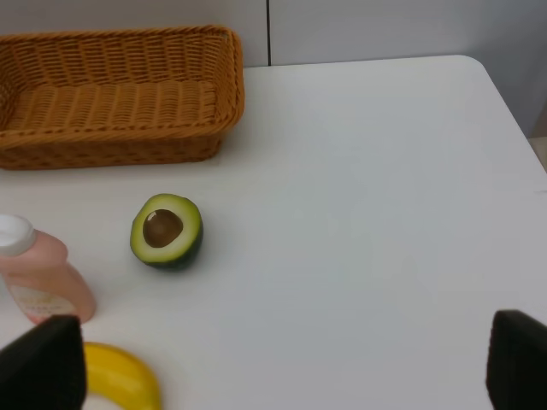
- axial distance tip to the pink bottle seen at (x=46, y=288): 23.4 cm
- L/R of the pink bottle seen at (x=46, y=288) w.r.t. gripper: left
